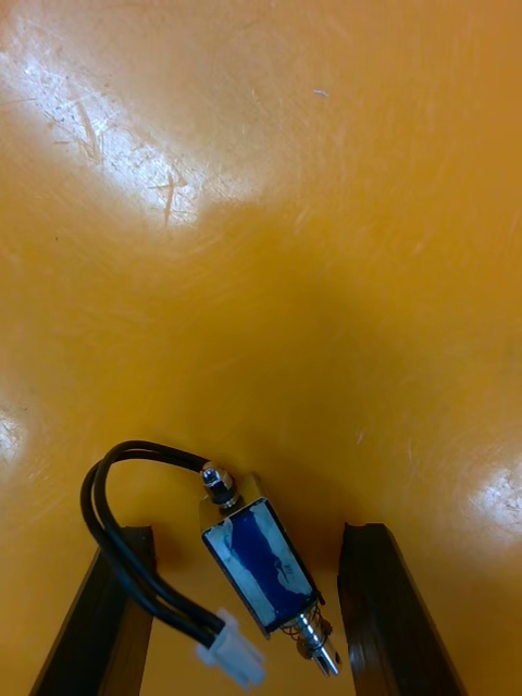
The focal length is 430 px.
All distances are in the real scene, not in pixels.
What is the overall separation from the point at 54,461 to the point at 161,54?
9.2cm

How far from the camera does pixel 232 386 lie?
98mm

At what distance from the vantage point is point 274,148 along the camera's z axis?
0.088 metres

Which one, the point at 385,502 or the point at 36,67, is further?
the point at 385,502

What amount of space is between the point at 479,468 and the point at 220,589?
0.072 m

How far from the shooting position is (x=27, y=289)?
0.302 ft

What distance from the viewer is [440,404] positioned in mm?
100

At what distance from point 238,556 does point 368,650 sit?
0.099 feet

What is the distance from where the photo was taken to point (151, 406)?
0.323 ft

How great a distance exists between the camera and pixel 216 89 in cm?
8.5

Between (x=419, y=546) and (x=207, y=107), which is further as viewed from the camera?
(x=419, y=546)

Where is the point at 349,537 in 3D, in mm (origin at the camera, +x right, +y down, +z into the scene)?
(23, 47, 100)

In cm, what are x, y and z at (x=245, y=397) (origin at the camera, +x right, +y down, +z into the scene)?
(-0.1, 1.4, 9.8)

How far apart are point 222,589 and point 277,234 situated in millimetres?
90

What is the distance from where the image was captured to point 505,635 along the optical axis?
0.114 meters

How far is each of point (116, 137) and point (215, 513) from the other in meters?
0.082

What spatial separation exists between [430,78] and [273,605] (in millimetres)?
115

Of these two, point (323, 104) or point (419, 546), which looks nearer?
point (323, 104)

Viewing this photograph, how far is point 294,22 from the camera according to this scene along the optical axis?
0.083m

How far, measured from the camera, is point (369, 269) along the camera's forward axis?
9.3 centimetres

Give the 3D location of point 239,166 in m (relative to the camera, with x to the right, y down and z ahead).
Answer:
(-0.002, -0.035, 0.088)
